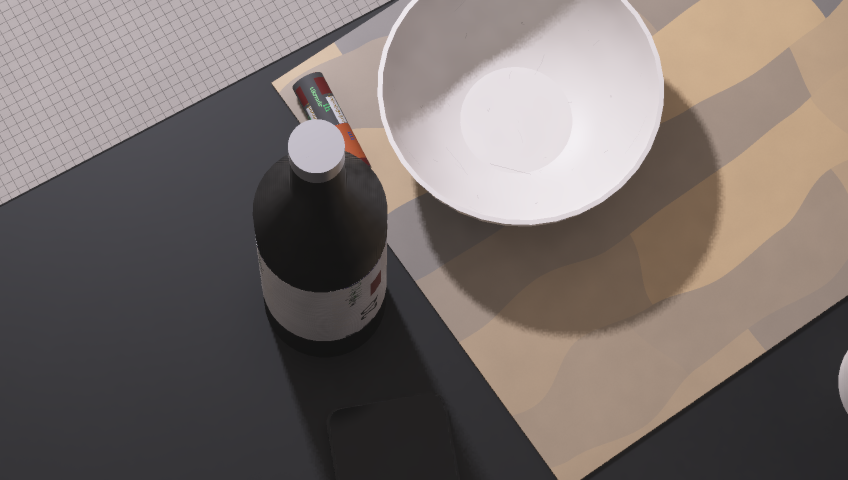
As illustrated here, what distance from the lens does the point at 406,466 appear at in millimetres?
1835

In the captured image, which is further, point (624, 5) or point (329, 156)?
point (624, 5)

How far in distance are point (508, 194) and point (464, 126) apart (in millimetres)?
54

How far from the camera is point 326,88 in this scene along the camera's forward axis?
1890 millimetres

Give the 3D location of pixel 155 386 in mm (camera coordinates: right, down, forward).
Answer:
(-165, 90, 1855)

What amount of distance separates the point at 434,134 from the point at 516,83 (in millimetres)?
64

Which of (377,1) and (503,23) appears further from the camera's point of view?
(377,1)

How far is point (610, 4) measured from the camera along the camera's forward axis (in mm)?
1871

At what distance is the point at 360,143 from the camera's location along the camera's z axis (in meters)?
1.899

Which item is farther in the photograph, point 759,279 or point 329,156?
point 759,279

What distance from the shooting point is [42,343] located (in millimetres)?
1861

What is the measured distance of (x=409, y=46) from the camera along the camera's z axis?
187.6cm

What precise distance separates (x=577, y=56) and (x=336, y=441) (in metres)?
0.290

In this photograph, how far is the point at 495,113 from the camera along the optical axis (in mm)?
1902

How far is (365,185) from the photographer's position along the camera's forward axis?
1.671 metres

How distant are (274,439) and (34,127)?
768 mm

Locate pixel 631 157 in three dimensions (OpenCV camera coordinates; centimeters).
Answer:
(12.8, -5.1, 185.3)
